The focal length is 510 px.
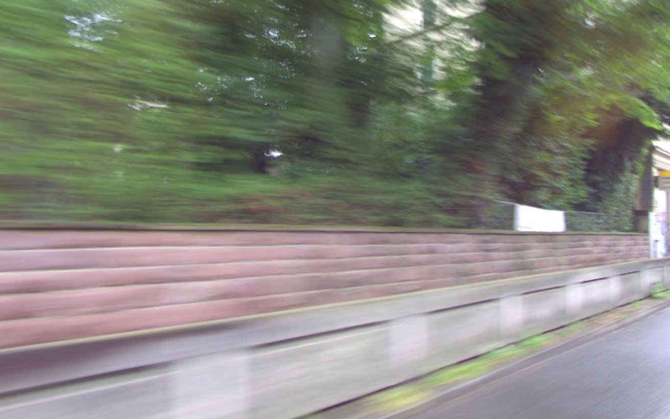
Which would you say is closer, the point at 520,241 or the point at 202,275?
the point at 202,275

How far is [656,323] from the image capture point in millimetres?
8576

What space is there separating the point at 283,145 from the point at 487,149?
5.10m

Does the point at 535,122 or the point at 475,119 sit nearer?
the point at 475,119

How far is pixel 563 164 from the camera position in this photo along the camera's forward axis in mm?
14709

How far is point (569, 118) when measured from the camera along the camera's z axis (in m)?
15.2

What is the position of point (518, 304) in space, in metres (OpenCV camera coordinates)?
(2.24, 1.12, 6.30)

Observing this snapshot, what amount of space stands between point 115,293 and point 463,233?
252 inches

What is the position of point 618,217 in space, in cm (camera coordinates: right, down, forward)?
(935, 29, 1729)

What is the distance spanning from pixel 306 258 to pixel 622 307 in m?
6.17

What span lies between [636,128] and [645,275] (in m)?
9.32

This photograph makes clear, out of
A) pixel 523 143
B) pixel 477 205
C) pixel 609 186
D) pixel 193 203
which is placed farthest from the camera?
pixel 609 186

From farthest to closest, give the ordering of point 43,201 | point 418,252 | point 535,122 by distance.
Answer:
1. point 535,122
2. point 418,252
3. point 43,201

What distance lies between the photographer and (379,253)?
295 inches

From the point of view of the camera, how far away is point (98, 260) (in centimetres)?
449

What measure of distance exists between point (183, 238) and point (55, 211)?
49.2 inches

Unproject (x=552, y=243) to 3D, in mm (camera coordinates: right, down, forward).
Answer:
(5116, 777, 12251)

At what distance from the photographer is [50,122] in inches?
198

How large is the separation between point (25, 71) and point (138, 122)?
1.67 meters

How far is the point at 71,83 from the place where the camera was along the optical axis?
15.7ft

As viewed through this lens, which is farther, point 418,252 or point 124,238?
point 418,252

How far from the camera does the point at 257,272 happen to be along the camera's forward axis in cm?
581

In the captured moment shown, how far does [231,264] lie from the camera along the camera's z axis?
18.2ft
